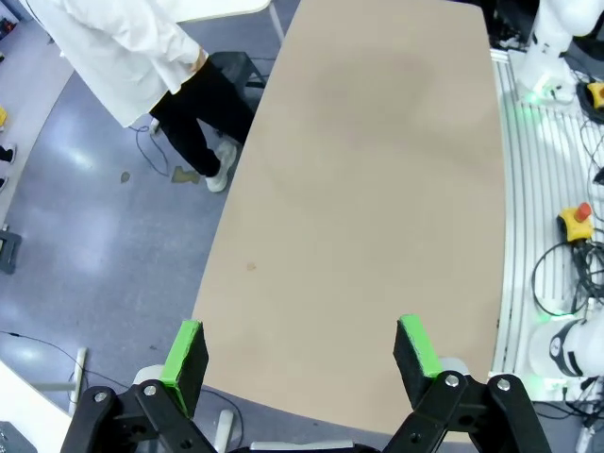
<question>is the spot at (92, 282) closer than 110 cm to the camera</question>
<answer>No</answer>
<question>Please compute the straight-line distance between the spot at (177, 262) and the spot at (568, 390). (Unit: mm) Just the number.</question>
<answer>1763</answer>
